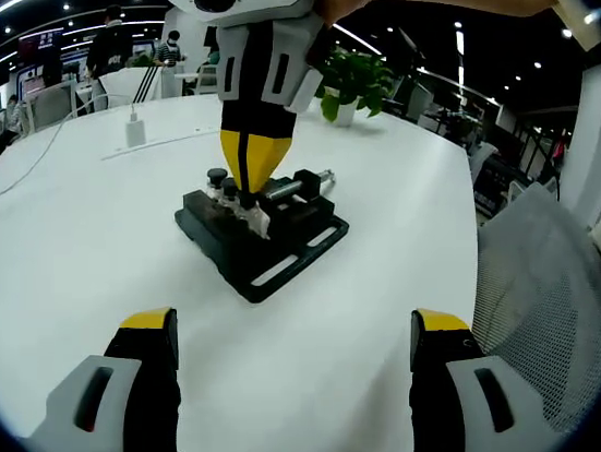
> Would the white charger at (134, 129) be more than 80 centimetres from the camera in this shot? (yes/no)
No.
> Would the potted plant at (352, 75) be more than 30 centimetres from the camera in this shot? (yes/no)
Yes.
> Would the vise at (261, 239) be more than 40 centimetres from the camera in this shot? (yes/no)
No.
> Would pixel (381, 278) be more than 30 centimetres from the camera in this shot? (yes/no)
No.
